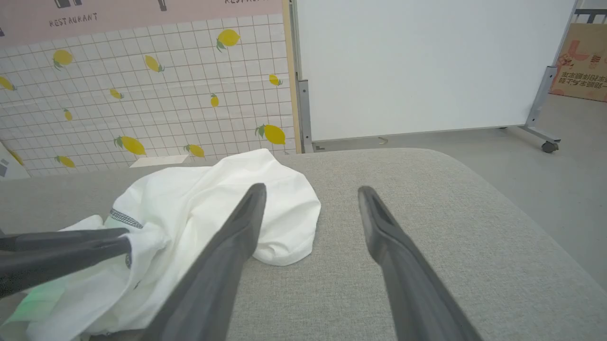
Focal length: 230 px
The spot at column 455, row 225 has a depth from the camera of 271 mm.
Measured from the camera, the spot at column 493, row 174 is 958 mm away.
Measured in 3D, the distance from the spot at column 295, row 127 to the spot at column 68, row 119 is 907 mm.
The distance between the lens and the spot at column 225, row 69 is 821 mm.
